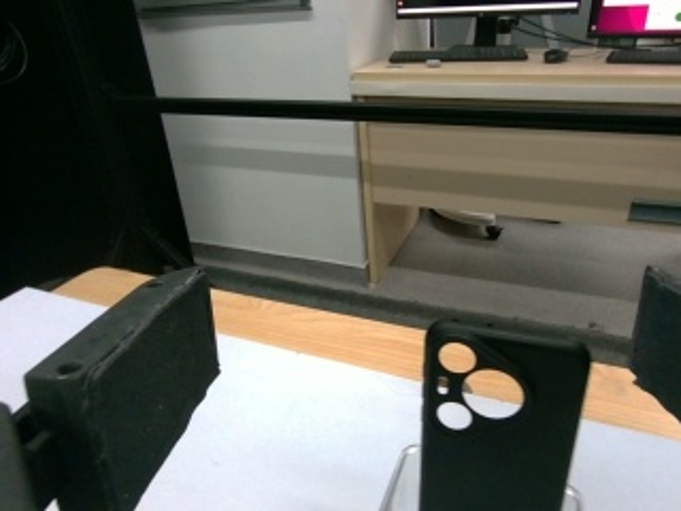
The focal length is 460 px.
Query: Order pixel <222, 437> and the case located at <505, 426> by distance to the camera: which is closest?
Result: The case located at <505, 426>
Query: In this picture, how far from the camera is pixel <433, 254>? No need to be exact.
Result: 1.9 m
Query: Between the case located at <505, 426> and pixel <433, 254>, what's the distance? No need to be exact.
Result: 1.7 m
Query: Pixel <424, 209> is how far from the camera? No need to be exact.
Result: 2.2 m
